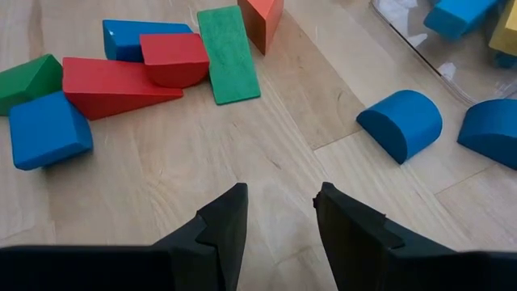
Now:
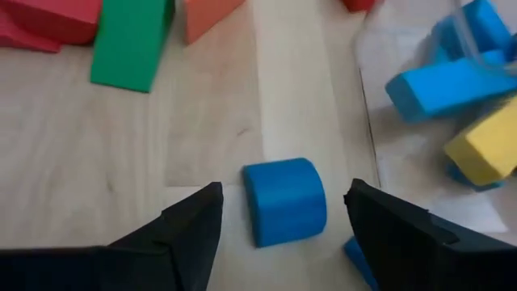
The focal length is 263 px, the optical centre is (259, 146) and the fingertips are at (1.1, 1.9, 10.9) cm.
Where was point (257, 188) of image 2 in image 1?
[391, 118]
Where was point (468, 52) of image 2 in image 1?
out of view
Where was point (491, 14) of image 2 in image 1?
out of view
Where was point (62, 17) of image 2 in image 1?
[183, 65]
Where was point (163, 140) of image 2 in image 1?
[291, 121]
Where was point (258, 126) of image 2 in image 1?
[347, 88]
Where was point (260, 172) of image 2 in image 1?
[383, 108]
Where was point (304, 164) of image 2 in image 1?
[405, 92]
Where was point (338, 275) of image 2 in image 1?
[467, 160]
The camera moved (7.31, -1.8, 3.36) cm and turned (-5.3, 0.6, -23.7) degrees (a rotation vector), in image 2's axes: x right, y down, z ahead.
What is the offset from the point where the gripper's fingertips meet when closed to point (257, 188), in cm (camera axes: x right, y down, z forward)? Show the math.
In image 1: (391, 118)
Lens distortion: small
Without the rotation = (391, 118) rotated by (5.3, -0.6, 23.7) degrees = (393, 149)
Disparity in x = 393 - 257 = 136 px
Pixels from centre = 393 - 259 = 134 px
Depth = (focal length × move right - pixels from centre × move ahead) / disparity = (263 × 7.31 - 134 × 3.36) / 136 = (1922.53 - 450.24) / 136 = 1472.29 / 136 = 10.8 cm
Right of the camera = (x - centre x) × depth / focal length = (257 - 259) × 10.8 / 263 = -0.1 cm
Down from the camera = (y - centre y) × depth / focal length = (188 - 146) × 10.8 / 263 = 1.7 cm
From the fingertips = (right, down, depth) - fingertips = (-0.1, 1.7, 10.8) - (1.1, 1.9, 10.9) = (-1.2, -0.2, -0.1) cm
Would the fingertips close on that exact spot? yes
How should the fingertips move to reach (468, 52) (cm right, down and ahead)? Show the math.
In image 1: out of view, so can't triangulate
Depth ≈ 15.8 cm
Right of the camera ≈ 12.7 cm
Down from the camera ≈ -5.8 cm
From the fingertips = (right, down, depth) - fingertips = (12.7, -5.8, 15.8) - (1.1, 1.9, 10.9) = (11.6, -7.7, 4.9) cm
Would the fingertips close on that exact spot? no
